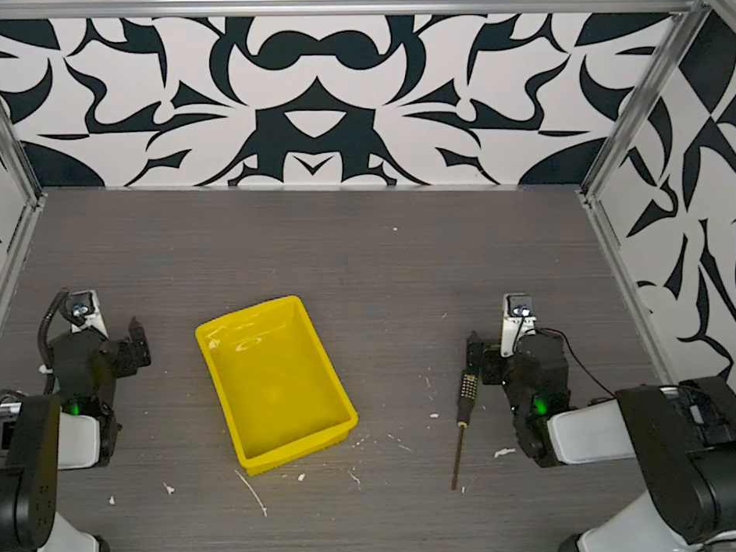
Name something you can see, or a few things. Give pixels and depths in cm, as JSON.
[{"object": "yellow plastic bin", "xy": [279, 395], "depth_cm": 95.5}]
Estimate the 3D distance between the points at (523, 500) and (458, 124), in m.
0.685
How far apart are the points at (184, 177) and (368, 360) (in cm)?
55.7
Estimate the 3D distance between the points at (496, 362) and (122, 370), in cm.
55.5
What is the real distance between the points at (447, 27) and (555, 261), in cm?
47.6
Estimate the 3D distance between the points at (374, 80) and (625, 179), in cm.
54.9
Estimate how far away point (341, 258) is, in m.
1.129
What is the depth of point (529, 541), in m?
0.810
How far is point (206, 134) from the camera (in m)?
1.182
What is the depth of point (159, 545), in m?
0.810
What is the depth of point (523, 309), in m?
0.830
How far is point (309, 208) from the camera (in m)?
1.254
